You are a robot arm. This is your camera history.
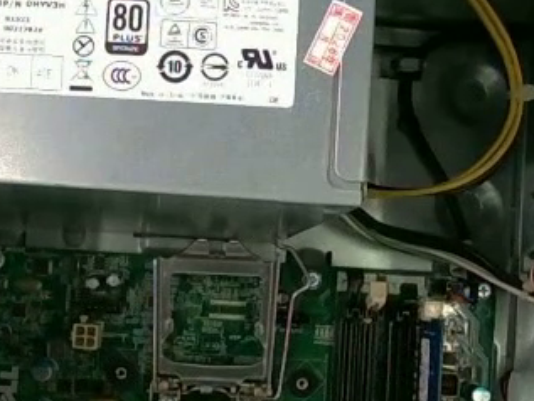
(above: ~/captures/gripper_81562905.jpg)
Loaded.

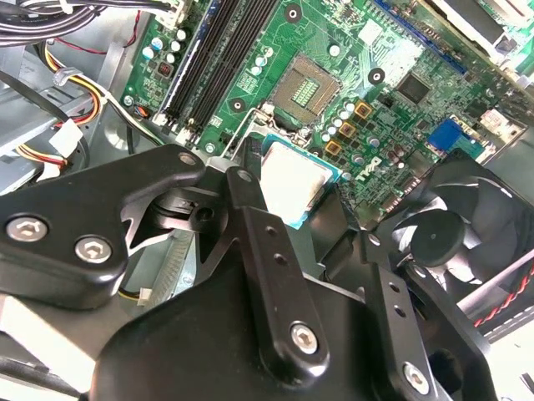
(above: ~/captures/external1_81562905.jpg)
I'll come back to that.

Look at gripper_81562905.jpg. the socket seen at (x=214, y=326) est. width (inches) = 2.0
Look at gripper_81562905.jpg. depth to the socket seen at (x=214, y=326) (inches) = 11.0
